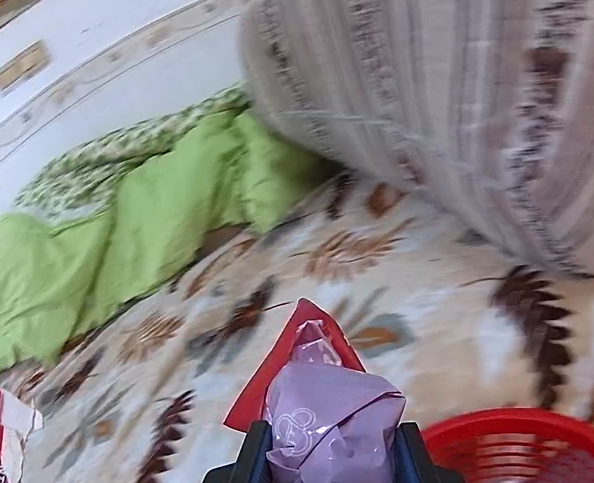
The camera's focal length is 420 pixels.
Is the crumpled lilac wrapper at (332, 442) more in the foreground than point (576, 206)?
Yes.
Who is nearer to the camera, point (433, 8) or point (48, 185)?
point (433, 8)
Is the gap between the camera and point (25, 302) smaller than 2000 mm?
Yes.
